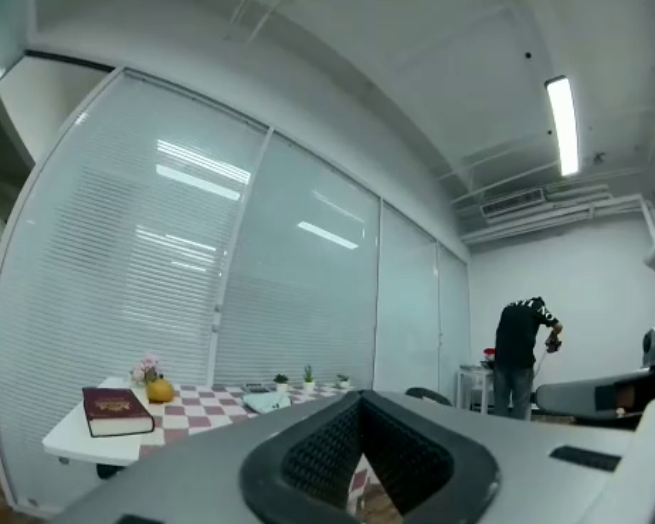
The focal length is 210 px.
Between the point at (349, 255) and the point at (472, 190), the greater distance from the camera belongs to the point at (472, 190).
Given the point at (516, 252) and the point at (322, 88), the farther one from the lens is the point at (516, 252).
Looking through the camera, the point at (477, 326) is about 2.7 m away.
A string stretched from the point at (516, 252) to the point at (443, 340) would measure 1.9 m.
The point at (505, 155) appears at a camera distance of 2.1 m.
